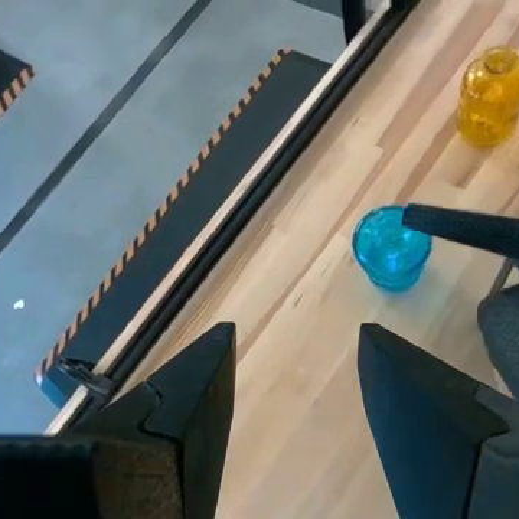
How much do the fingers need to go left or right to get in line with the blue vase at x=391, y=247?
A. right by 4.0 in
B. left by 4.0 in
A.
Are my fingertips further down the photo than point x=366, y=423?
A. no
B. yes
A.
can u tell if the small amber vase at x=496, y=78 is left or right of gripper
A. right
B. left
A.
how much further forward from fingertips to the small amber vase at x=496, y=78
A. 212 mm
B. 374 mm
B.
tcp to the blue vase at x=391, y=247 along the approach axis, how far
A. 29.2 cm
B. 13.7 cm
A.
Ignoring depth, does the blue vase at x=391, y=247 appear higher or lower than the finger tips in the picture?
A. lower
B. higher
B.
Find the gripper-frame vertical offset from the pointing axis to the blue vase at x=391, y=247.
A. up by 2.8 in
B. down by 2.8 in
B.
